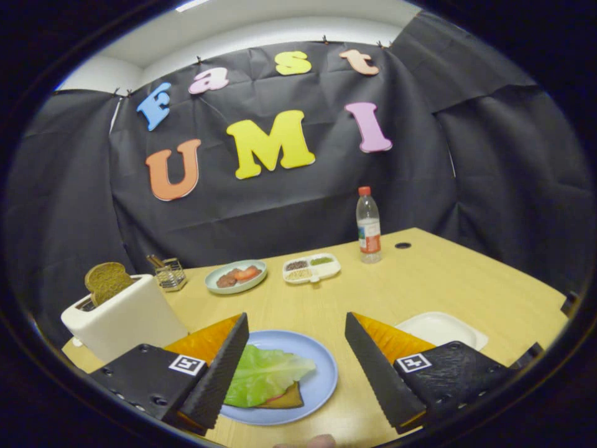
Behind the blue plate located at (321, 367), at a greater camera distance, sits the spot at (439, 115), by 0.50 m.
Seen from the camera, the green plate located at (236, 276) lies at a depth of 0.58 m.
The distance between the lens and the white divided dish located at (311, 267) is 0.56 m.
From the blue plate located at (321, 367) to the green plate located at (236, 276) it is 0.44 m.
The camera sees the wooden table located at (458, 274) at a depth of 0.33 m.
